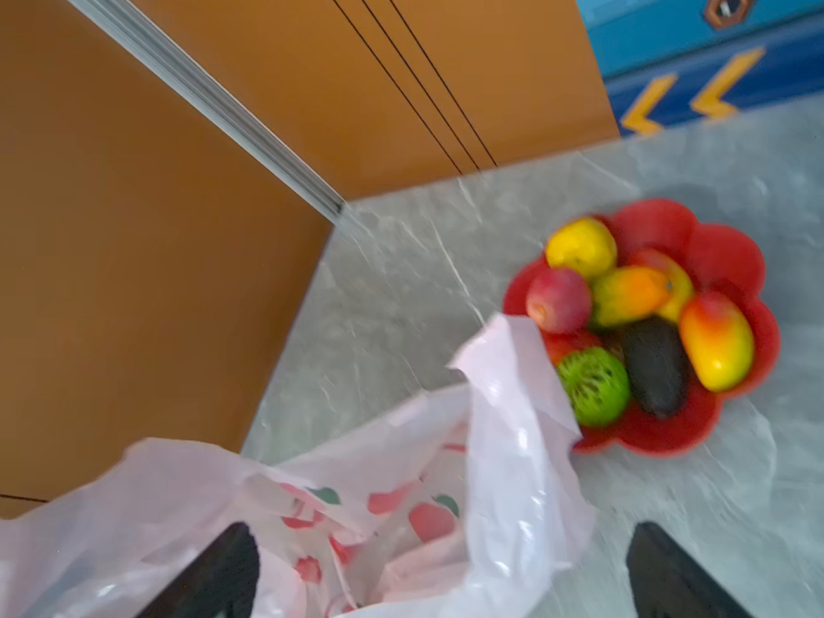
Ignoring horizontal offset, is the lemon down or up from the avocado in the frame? up
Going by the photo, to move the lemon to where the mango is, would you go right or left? right
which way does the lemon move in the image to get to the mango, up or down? down
